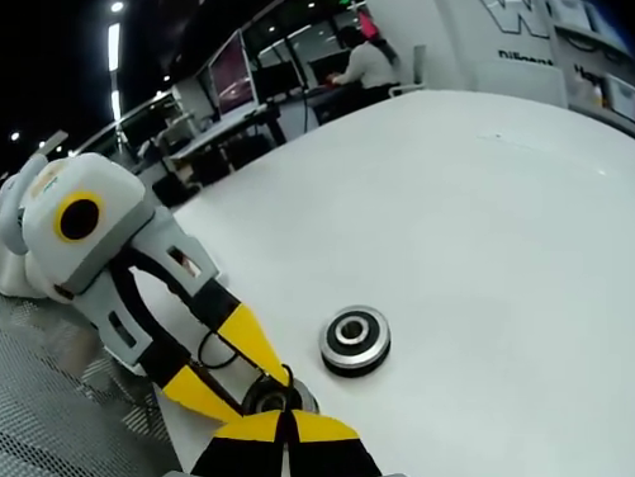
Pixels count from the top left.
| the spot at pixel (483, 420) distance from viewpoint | 9.5 cm. |
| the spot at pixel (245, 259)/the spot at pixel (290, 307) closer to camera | The spot at pixel (290, 307). |
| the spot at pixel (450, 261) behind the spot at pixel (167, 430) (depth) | 6.0 cm. |
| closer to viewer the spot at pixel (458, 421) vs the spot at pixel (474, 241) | The spot at pixel (458, 421). |
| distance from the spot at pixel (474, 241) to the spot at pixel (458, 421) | 14.8 cm. |
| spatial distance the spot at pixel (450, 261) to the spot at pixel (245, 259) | 20.2 cm. |
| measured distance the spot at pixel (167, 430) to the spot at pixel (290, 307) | 13.7 cm. |
